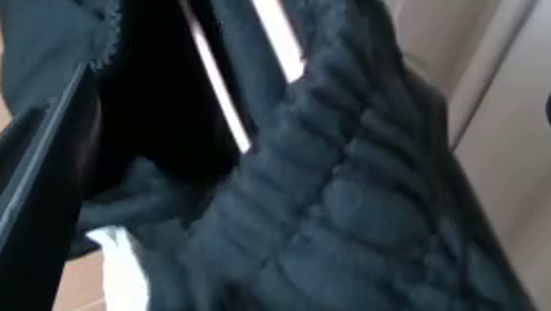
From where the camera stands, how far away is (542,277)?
989mm

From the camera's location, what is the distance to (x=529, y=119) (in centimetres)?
92.2

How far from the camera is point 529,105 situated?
90.8 cm

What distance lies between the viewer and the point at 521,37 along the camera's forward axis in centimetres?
84.8

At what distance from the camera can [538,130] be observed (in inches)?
36.55
